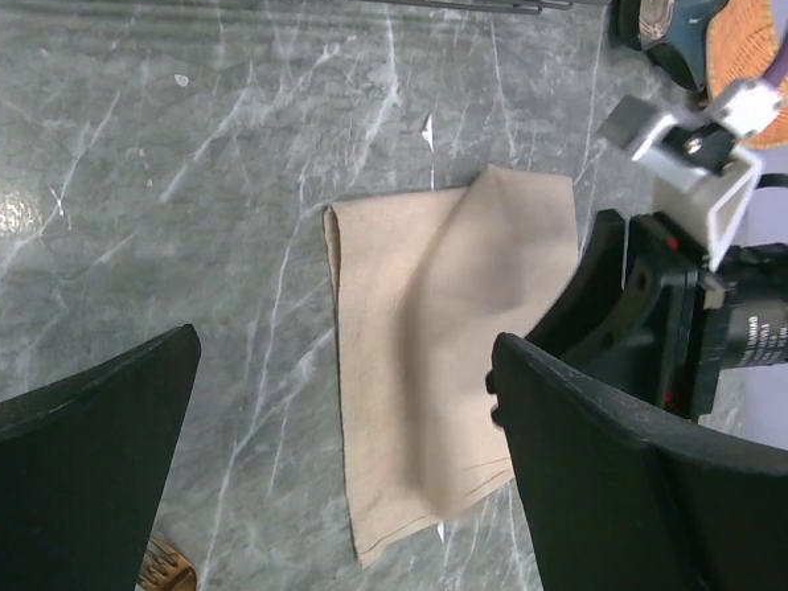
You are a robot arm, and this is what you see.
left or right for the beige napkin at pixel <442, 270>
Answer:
right
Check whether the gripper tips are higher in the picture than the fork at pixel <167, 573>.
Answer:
yes
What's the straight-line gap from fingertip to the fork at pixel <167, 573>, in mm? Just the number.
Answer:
219
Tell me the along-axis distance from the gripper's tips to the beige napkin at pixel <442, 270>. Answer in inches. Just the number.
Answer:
6.8
